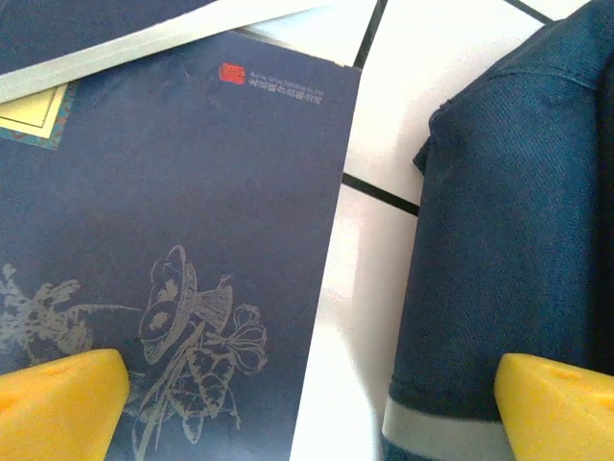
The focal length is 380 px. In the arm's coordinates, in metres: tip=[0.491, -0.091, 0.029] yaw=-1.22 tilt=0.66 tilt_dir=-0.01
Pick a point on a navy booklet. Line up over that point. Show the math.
Navy booklet: at (193, 241)
Spot straight below the gripper: (293, 358)
Offset right in the image ~ -0.030 m
Offset up in the image ~ 0.033 m
Image right, in the arm's axes = (cos(yaw), sin(yaw)) = (cos(-1.22), sin(-1.22)) = (0.344, -0.939)
Image up, in the arm's axes = (-sin(yaw), cos(yaw)) = (0.939, 0.344)
Move = offset right * image right + offset up * image up = -0.030 * (0.344, -0.939) + 0.033 * (0.939, 0.344) = (0.021, 0.040) m
New position = tip + move = (0.491, -0.091) + (0.021, 0.040) = (0.512, -0.051) m
Distance to move = sqrt(0.021**2 + 0.040**2) = 0.045 m
Already lined up (within 0.02 m)? 0.045 >= 0.02, so no
